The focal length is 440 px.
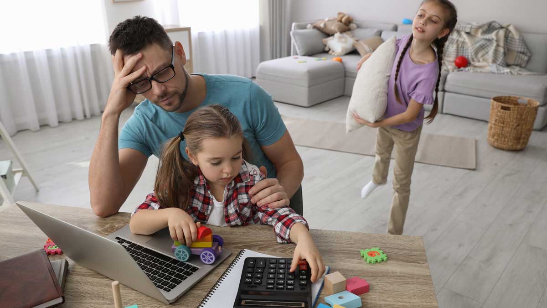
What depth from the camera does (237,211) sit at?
3.65ft

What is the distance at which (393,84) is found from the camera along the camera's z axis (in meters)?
2.05

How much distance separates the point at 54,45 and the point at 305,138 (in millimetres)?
2357

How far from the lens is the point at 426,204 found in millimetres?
2574

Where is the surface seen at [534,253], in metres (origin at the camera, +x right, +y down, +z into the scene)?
(1.25, 0.48, 2.10)

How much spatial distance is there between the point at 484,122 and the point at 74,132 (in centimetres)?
363

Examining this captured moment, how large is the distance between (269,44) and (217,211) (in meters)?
4.87

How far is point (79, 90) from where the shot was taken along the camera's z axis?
4059mm

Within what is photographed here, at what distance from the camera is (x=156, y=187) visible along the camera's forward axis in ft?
3.65

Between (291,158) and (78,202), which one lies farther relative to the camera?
(78,202)

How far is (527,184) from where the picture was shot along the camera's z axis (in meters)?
2.80

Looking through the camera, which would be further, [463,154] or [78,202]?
[463,154]

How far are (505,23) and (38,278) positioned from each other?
4.88 metres

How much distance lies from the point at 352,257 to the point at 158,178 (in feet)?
1.72

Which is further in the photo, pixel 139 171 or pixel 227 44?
pixel 227 44

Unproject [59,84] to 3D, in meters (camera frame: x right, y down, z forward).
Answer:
(-1.92, -0.62, 3.93)

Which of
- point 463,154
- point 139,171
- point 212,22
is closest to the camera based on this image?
point 139,171

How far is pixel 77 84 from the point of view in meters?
4.01

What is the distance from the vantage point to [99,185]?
1184mm

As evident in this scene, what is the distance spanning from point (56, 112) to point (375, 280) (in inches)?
151

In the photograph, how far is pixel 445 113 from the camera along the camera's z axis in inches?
165

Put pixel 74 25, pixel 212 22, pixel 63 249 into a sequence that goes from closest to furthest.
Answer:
pixel 63 249, pixel 74 25, pixel 212 22

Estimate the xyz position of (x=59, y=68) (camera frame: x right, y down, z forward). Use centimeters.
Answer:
(-190, -76, 387)
